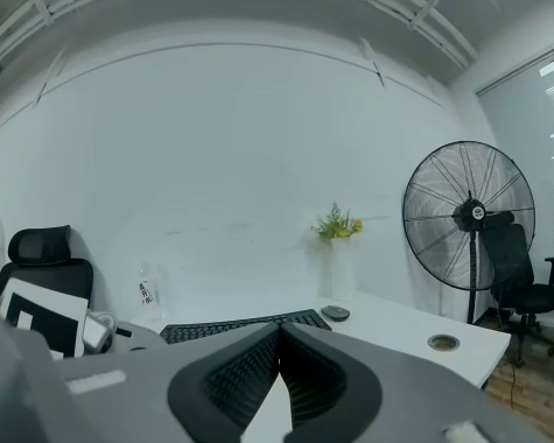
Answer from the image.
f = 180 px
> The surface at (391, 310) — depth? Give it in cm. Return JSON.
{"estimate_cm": 42}
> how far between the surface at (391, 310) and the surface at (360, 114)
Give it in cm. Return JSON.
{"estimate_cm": 99}
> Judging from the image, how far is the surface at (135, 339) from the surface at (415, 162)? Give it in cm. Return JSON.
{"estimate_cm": 137}
